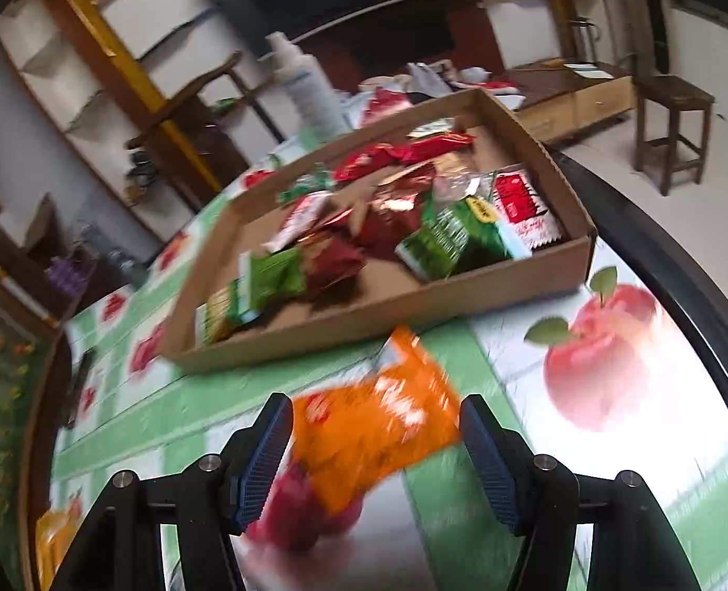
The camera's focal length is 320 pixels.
The distance between the lens and the spot at (480, 491) is 11 cm.
Judging by eye, the spot at (638, 196) is 87 cm from the camera.
Seen from the camera, the spot at (321, 154) lies at a depth of 30 cm.
The z-distance from the camera to the spot at (538, 398) is 12 cm.
Between the spot at (289, 543) and the spot at (195, 73), the lens is nearest to the spot at (289, 543).
The distance between the lens and the spot at (449, 399) is 13 cm.
The spot at (538, 398) and the spot at (321, 154) are 28 cm apart.
